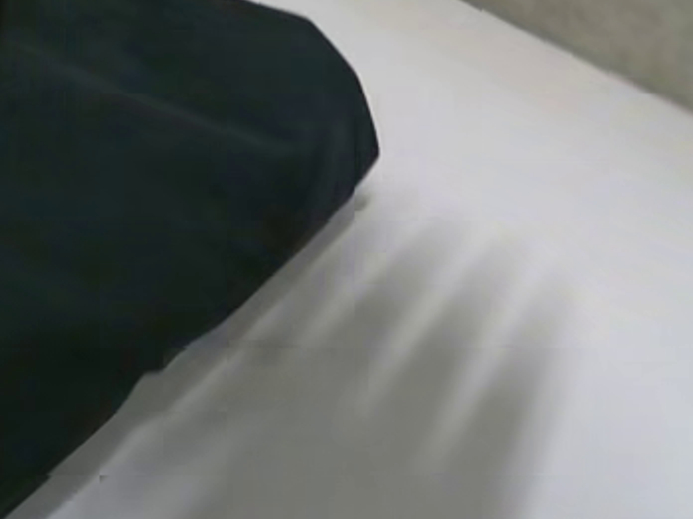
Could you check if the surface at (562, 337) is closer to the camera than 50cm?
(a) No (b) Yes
b
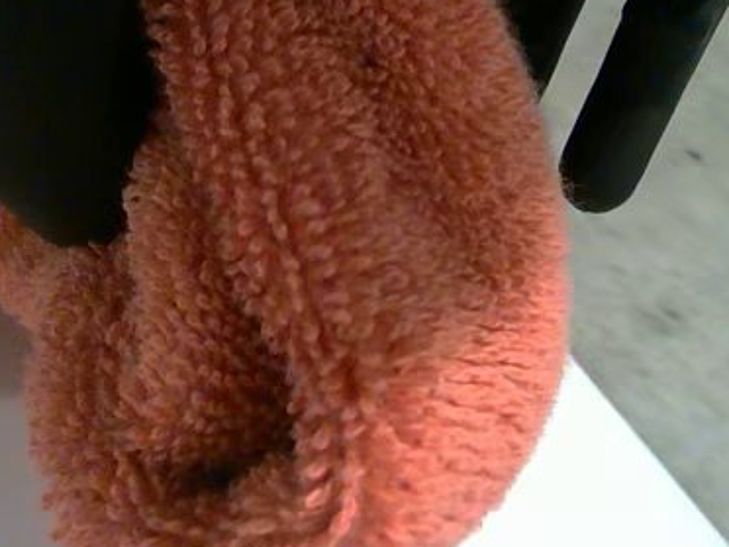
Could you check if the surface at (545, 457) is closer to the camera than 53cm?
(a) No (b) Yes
b
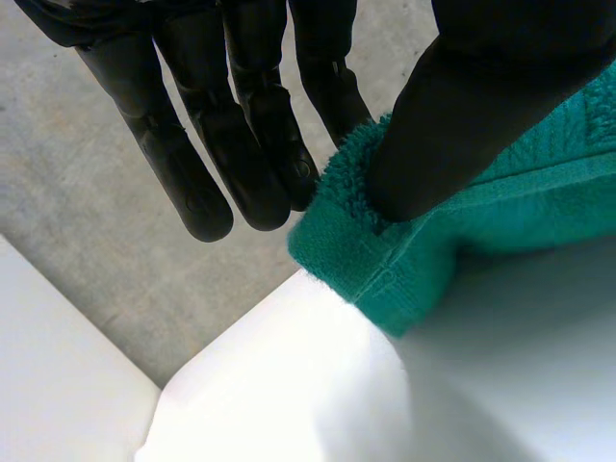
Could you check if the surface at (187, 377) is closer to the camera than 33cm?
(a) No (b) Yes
a
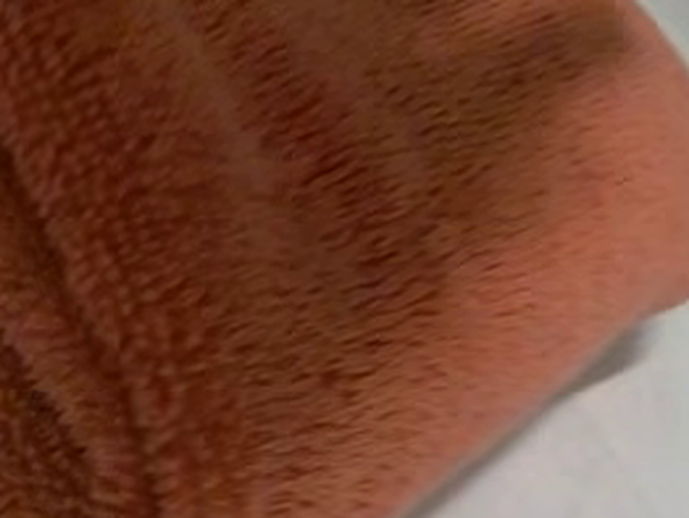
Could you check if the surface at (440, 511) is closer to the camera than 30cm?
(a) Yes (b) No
a
